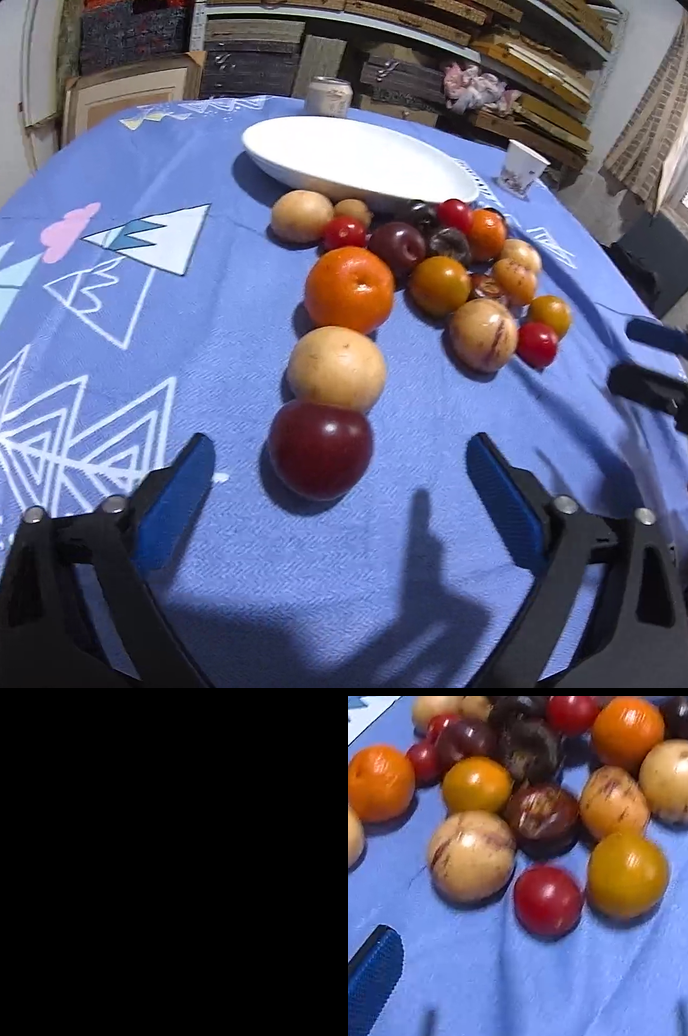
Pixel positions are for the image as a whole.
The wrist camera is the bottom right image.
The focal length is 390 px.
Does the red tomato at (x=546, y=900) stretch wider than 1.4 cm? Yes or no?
yes
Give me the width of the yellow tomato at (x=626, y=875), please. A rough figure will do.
about 4 cm
